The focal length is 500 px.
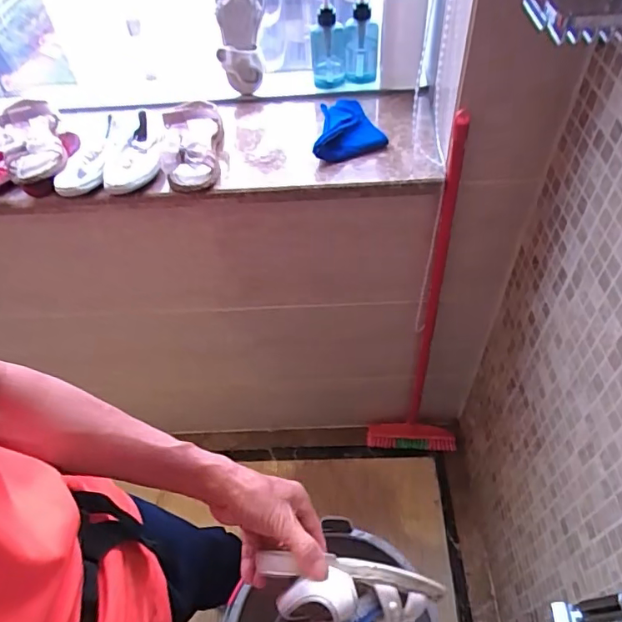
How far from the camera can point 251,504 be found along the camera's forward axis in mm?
475

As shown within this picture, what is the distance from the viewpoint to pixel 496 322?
1.008 meters

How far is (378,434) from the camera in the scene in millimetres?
1408

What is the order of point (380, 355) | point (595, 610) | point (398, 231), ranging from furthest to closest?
point (380, 355) > point (398, 231) > point (595, 610)

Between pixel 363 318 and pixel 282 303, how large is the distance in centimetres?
17.9

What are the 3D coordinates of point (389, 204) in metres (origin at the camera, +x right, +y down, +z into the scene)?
(0.127, -0.171, 0.794)

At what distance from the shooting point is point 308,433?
1.491 m

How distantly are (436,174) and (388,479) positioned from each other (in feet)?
2.931

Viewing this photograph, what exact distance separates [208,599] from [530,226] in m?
0.898

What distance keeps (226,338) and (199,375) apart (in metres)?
0.218

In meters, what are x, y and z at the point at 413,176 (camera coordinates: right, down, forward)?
(0.158, -0.209, 0.763)

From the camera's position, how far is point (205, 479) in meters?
0.469

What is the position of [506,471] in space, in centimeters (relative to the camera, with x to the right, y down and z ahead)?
(40.3, 33.1, 101.1)

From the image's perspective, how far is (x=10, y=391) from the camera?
0.397m

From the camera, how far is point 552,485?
787 millimetres

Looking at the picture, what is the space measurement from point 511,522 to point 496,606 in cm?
25.0

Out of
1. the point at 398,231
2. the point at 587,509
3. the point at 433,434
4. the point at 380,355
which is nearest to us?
the point at 587,509

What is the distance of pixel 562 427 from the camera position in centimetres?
74.3

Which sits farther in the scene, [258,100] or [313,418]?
[313,418]

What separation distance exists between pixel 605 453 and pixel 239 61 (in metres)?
0.798

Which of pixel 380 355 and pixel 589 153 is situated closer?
pixel 589 153

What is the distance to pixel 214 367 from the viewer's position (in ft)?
4.121

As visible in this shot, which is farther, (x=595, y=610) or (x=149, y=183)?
(x=149, y=183)
